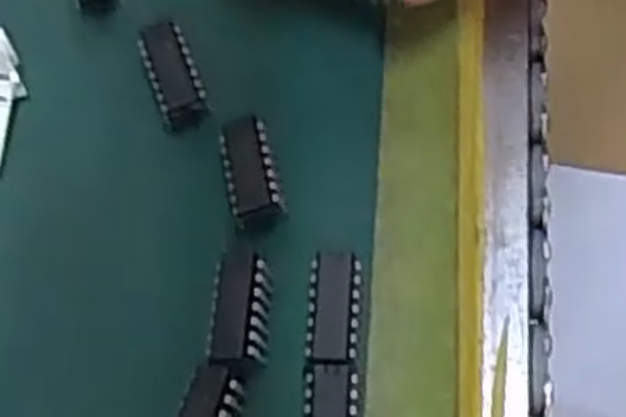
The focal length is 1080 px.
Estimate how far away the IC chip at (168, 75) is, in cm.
19.1
